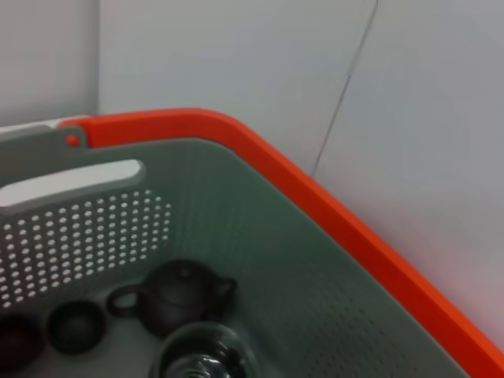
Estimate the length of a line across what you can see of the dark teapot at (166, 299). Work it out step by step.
True span ≈ 11.2 cm
Edges: (115, 315), (233, 279)
Span in pixels = √((233 - 115)² + (315 - 279)²) = 123 px
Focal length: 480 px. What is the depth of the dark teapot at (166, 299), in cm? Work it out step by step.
Depth = focal length × true span / span in pixels = 480 × 11.2 / 123 = 43.7 cm
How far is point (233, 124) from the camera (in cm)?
38.7
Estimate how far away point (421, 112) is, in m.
0.319
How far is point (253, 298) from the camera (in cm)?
42.5
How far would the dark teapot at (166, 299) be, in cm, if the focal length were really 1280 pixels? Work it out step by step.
Depth = focal length × true span / span in pixels = 1280 × 11.2 / 123 = 116.6 cm
